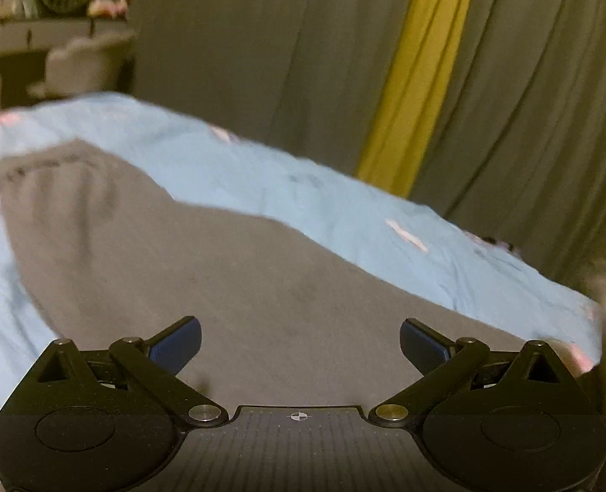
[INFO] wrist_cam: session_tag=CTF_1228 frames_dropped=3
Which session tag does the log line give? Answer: CTF_1228
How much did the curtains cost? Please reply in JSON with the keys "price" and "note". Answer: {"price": null, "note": "The photo doesn't show what the curtains cost, so I can't tell."}
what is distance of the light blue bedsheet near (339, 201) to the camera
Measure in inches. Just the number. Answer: 20.9
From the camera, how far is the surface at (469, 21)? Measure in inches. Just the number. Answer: 35.0
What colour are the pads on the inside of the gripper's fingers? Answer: Dark blue.
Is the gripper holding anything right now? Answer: No, there is nothing between its fingers.
